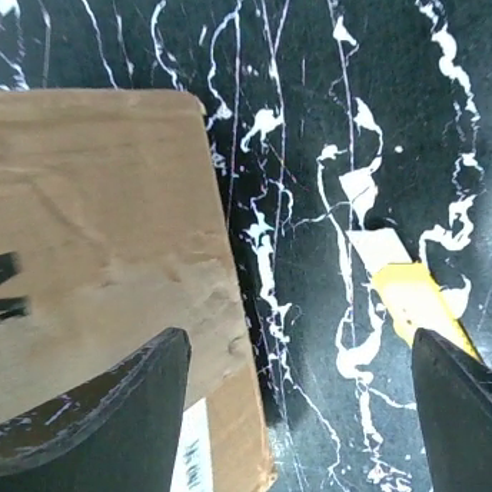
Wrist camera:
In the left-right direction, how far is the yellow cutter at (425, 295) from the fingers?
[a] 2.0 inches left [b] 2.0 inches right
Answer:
b
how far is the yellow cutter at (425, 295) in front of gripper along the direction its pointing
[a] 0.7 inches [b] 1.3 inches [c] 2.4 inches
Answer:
c
